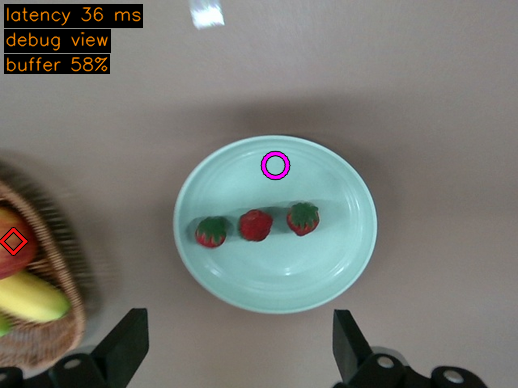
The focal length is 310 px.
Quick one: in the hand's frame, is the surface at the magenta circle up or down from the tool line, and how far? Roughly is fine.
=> 8cm up
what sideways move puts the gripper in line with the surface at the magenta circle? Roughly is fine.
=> 2cm to the right
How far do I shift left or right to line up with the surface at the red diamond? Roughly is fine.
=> 23cm to the left
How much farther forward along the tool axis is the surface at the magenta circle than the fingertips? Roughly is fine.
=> around 14cm
